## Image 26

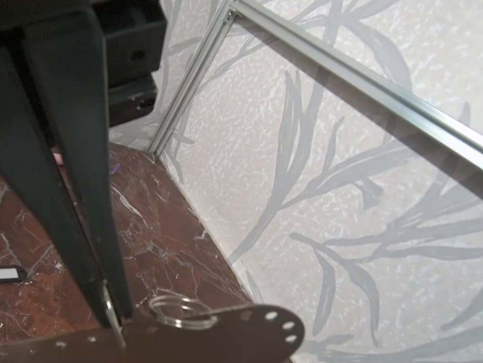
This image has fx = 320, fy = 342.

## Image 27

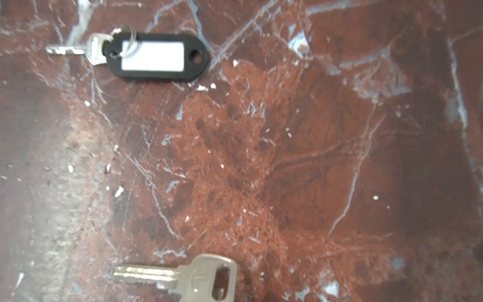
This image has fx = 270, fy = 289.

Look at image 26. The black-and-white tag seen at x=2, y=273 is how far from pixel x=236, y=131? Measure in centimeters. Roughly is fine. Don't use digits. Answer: Fifty-six centimetres.
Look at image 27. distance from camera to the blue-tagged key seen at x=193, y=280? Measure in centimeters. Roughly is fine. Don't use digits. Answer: Eleven centimetres.
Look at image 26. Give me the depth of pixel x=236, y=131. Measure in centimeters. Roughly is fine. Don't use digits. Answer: Seventy-seven centimetres.
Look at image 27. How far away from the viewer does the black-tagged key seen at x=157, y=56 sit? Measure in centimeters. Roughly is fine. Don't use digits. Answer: Thirteen centimetres.
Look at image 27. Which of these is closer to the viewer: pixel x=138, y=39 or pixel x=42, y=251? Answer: Pixel x=42, y=251.
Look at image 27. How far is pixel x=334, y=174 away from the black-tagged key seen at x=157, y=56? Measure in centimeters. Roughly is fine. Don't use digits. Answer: Ten centimetres.
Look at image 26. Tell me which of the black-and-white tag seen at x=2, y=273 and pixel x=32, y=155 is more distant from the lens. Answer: The black-and-white tag seen at x=2, y=273.
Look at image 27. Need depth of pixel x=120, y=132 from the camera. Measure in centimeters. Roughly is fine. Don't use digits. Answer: Twelve centimetres.
